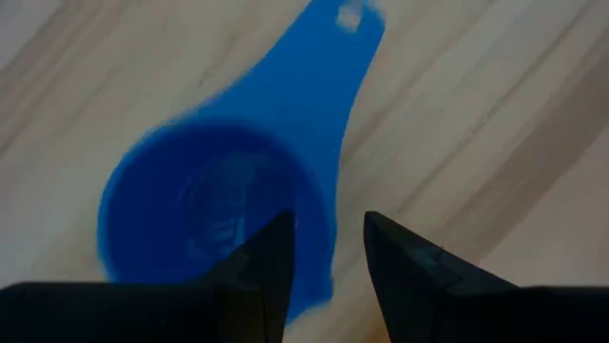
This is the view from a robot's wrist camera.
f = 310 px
Work out how far the blue cup at <205, 215> is from pixel <38, 96>. Answer in centimetres. Return JSON.
Answer: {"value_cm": 9.3}
distance from pixel <263, 61> to pixel <36, 231> in centimetres? Return JSON.
Answer: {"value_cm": 13.2}
In this picture, how far from the camera is the blue cup at <205, 215> in centimetres? Return JSON.
Answer: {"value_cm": 14.2}
I'd like the distance from the camera to pixel <509, 202>. Answer in centimetres. Return JSON.
Answer: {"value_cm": 15.3}
Pixel <509, 202> to pixel <571, 118>, how far in centimetres? Return JSON.
Answer: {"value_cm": 5.2}
What is the true 3D distance from pixel <51, 216> to pixel <479, 66> in centimetres? Return JSON.
Answer: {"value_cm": 21.6}
In this image, is pixel <571, 118> over 6 cm away from the camera? Return JSON.
Answer: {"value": true}
